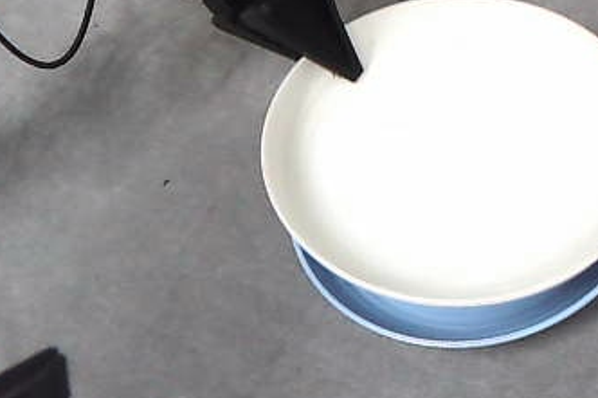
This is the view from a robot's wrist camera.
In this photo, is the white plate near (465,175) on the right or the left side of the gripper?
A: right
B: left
A
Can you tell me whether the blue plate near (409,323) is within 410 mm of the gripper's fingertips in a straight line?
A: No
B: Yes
B
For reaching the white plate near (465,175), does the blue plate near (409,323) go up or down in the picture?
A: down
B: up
B
